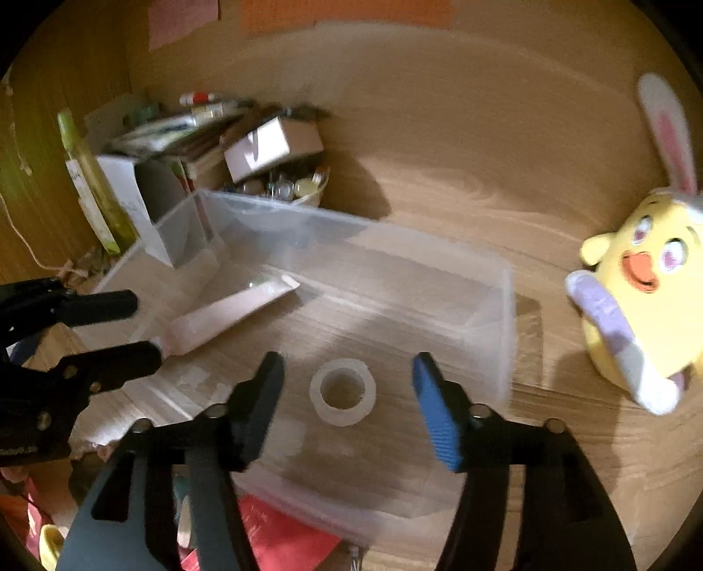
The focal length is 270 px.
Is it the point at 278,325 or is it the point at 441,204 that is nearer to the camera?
the point at 278,325

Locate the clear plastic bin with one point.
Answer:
(507, 325)

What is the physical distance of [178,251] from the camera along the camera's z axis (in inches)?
8.02

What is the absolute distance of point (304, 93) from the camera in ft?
0.716

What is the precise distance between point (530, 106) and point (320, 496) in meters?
0.330

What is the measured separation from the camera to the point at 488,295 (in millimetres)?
165

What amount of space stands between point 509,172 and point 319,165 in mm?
187

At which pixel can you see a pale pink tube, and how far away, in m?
(229, 314), 0.200 m

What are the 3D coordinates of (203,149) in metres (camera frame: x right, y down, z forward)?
(-0.132, -0.131, 0.202)

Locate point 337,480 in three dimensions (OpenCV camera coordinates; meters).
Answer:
(-0.005, 0.115, 0.137)

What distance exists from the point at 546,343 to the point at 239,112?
0.361 m

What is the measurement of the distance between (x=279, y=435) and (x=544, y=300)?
10.35 inches

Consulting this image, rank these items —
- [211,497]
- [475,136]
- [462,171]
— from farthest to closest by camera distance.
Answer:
[462,171] → [475,136] → [211,497]

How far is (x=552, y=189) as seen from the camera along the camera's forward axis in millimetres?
192

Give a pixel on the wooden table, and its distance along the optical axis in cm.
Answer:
[462,175], 22.9 cm

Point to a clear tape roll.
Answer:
[343,390]

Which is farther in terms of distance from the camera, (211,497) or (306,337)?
(306,337)

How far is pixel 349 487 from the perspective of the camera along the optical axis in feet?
0.440

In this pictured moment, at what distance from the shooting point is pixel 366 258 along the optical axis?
0.192 meters

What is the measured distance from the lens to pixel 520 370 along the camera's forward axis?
177mm

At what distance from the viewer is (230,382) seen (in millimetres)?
178
